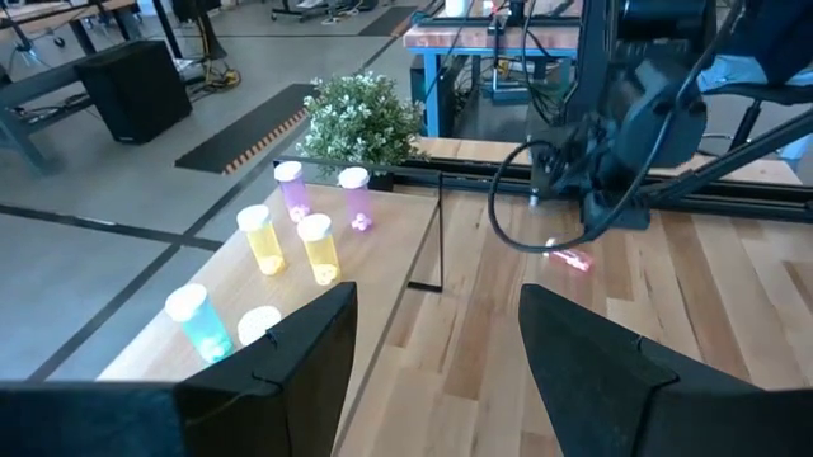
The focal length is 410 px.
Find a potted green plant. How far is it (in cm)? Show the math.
Pixel: (365, 125)
Opposite edges: (310, 118), (421, 118)
Apparent size = 421 − 310 = 111 px
Actual size ≈ 15.7 cm
Depth = focal length × actual size ÷ apparent size = 410 × 15.7 ÷ 111 = 58.0 cm
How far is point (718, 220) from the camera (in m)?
0.598
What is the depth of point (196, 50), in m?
3.999
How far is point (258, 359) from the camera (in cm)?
6.4
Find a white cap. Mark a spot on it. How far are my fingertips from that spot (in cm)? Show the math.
Where the fingertips would meet: pixel (447, 303), depth ≈ 11.0 cm
White cap: pixel (314, 226), depth ≈ 32.5 cm
Forward = object depth − fingertip depth = 32.5 − 11.0 = 21.5 cm
Right of the fingertips ≈ -8.5 cm
Down from the fingertips ≈ -2.3 cm
Distance = √(forward² + right² + down²) = √(21.5² + (-8.5)² + (-2.3)²) = 23.2 cm
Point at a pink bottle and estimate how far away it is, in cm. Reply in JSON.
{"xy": [353, 178], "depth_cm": 38.0}
